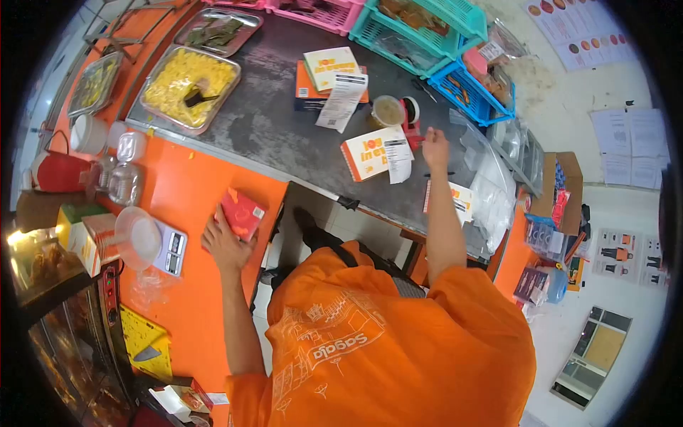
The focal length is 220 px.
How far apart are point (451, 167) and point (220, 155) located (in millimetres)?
742

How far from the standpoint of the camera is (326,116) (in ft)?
1.59

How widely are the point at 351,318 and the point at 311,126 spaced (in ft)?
1.60

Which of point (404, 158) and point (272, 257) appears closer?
point (404, 158)

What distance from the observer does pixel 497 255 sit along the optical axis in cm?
86.0

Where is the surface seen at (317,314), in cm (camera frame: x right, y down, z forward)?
(-4.1, 16.4, 34.9)

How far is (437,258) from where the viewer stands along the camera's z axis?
1.299 ft

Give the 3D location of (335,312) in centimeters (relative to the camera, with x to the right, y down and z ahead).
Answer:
(-1.0, 15.3, 33.6)

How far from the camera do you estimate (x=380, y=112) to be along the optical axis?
1.658 feet

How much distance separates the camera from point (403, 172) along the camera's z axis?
0.57 meters

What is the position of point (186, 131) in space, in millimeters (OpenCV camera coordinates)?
(-424, -242, 451)

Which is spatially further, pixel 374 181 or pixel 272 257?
pixel 272 257

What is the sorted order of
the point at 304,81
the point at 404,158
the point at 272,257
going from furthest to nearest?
the point at 272,257 > the point at 404,158 > the point at 304,81

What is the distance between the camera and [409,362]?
0.619 feet

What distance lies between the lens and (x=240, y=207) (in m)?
0.48

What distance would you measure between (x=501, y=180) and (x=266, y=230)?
33.94 inches

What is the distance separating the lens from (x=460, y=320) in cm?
20.9

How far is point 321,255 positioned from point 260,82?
0.53m

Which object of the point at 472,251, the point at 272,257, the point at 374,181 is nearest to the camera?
the point at 374,181

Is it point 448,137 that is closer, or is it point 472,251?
point 448,137

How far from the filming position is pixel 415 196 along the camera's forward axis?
2.167 feet

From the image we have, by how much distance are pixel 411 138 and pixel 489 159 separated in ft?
1.31

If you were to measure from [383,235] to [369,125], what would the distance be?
95.5 cm
